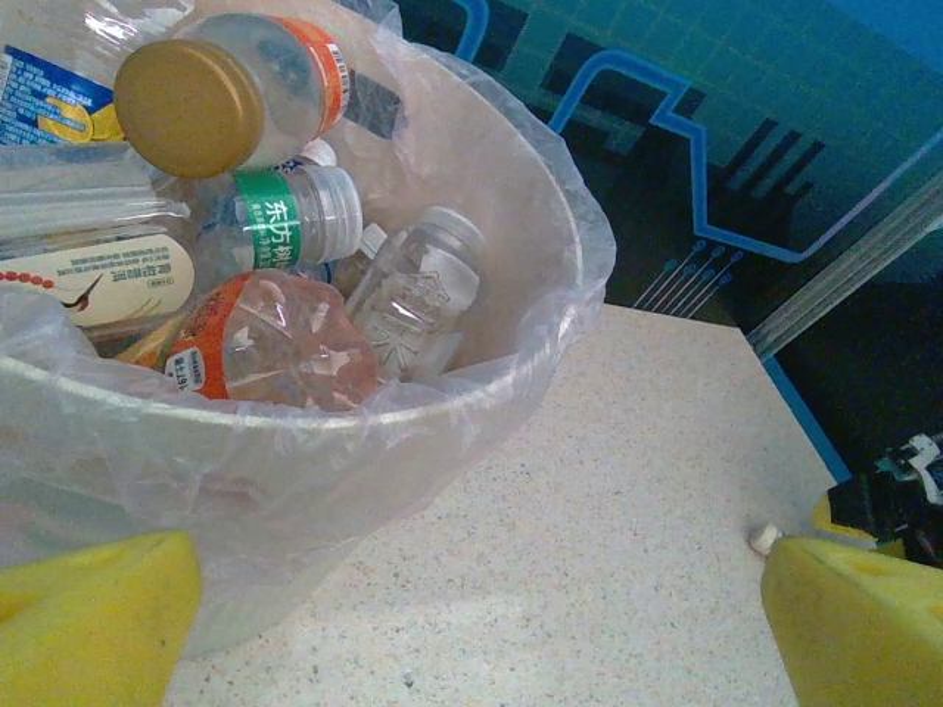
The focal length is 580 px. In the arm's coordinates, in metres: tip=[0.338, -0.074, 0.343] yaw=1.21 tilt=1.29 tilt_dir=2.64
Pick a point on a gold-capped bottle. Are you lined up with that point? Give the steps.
Gold-capped bottle: pixel (193, 103)
Where the gripper would land, going straight down: below the picture
Offset right in the picture: about -0.087 m
Offset up in the picture: about 0.130 m
Picture right, in the arm's axes = (cos(yaw), sin(yaw)) = (cos(1.21), sin(1.21)) = (0.353, 0.936)
Picture up, in the arm's axes = (-sin(yaw), cos(yaw)) = (-0.936, 0.353)
Move = offset right * picture right + offset up * picture up = -0.087 * (0.353, 0.936) + 0.130 * (-0.936, 0.353) = (-0.152, -0.036) m
Goal = tip + move = (0.338, -0.074) + (-0.152, -0.036) = (0.186, -0.110) m
Length of the move = sqrt((-0.152)^2 + (-0.036)^2) = 0.156 m
Lined up (within 0.02 m)? 0.156 >= 0.02, so no
